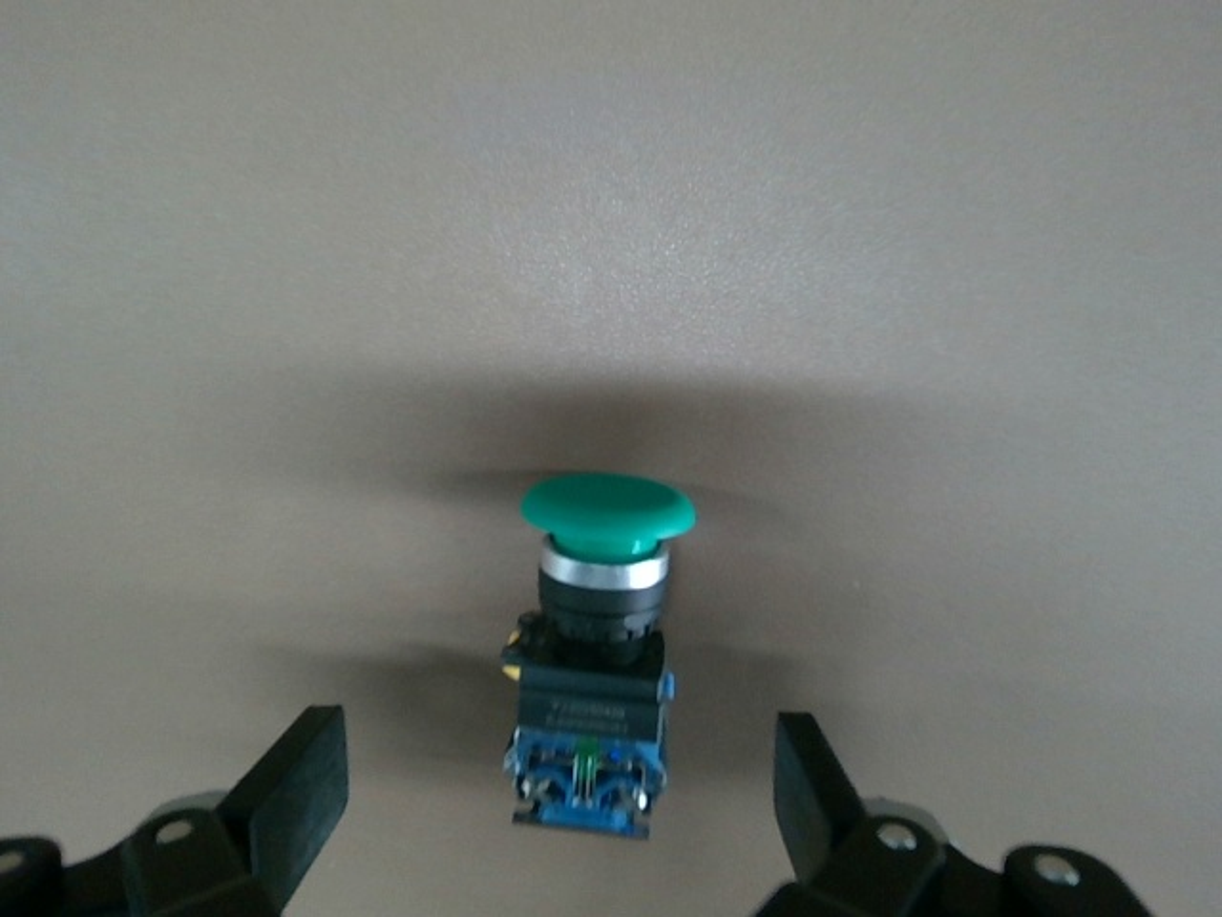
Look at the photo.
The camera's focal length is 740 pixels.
Query: distance from camera to the green cap in mm?
Result: 157
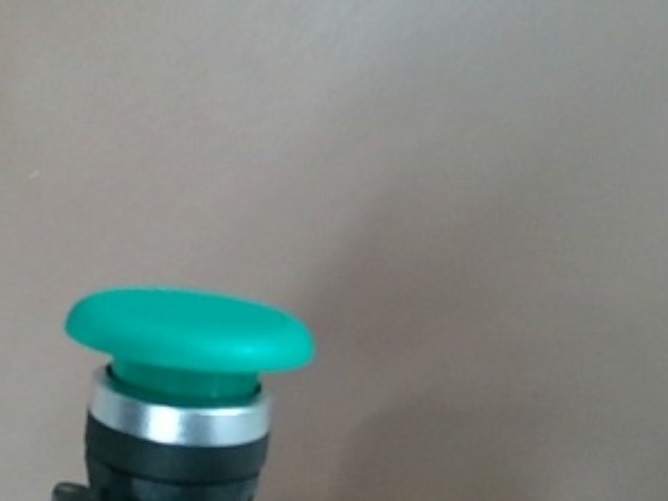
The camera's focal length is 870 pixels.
Query: distance from camera to the green cap in mm?
Result: 131
